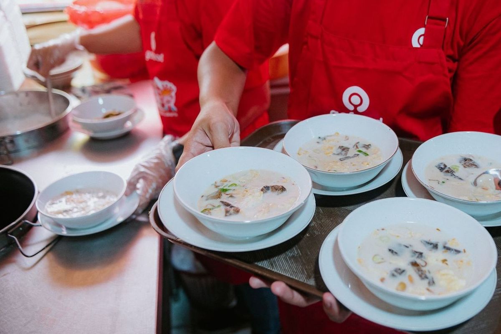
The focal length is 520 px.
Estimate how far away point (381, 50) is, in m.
0.74
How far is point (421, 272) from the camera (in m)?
0.52
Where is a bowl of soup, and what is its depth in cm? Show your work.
Pixel: (416, 251)
Opposite edges: (339, 238), (495, 265)
Size in pixels = √((495 - 339)² + (265 - 238)²) = 158 px
Real size ≈ 16.7 cm
Depth = focal length × real size / size in pixels = 520 × 16.7 / 158 = 55.0 cm
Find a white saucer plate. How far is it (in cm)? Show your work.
Pixel: (220, 241)
Opposite edges: (161, 220), (299, 231)
Size in pixels = √((299 - 161)² + (231 - 220)²) = 138 px
Real size ≈ 15.5 cm
Depth = focal length × real size / size in pixels = 520 × 15.5 / 138 = 58.4 cm
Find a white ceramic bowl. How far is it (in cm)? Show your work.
Pixel: (420, 216)
Opposite edges: (339, 231), (497, 257)
Size in pixels = √((497 - 339)² + (257 - 231)²) = 160 px
Real size ≈ 17.1 cm
Depth = focal length × real size / size in pixels = 520 × 17.1 / 160 = 55.6 cm
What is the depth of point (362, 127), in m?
0.76
